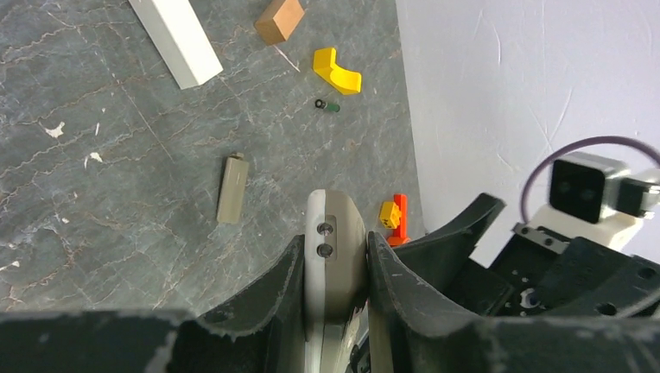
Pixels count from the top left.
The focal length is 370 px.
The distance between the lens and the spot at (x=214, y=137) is 12 in.
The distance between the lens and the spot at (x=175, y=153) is 11 in.
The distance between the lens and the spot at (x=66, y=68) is 9 in.
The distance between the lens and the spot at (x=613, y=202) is 9 in.
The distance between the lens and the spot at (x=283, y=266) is 4 in.
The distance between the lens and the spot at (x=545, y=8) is 24 in.
